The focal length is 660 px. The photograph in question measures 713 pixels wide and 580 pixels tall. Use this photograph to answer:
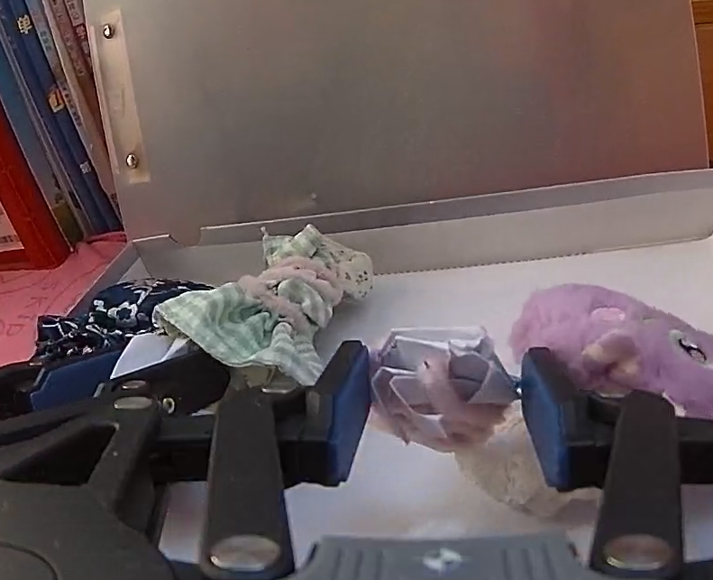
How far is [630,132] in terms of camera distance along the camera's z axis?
253 mm

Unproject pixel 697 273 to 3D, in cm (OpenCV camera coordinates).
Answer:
(13.0, -0.4, 23.6)

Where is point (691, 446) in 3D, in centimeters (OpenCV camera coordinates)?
(4.5, 2.3, 8.2)

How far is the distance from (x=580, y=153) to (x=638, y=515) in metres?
0.23

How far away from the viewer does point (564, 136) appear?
26.8cm

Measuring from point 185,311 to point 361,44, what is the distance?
0.476ft

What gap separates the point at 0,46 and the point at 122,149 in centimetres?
11.8

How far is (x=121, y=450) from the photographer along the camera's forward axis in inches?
3.19

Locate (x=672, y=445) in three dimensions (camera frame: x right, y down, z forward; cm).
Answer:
(3.9, 2.1, 7.7)

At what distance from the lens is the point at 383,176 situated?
1.020 ft

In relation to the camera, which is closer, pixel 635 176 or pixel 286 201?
pixel 635 176

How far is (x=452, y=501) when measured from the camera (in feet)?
0.66

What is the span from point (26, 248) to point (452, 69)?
333 mm

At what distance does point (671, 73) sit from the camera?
0.24 m

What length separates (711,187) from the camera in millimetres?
237

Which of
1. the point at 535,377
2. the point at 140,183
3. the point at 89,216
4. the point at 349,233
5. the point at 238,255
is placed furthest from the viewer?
the point at 89,216

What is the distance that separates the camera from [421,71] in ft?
0.93

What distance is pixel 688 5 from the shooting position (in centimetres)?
22.3

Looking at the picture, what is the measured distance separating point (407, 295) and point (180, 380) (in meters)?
0.11

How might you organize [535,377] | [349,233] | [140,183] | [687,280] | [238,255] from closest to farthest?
1. [535,377]
2. [687,280]
3. [349,233]
4. [238,255]
5. [140,183]

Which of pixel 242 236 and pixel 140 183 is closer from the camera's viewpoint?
pixel 242 236

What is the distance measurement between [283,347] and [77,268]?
0.26 metres

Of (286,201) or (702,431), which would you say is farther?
(286,201)
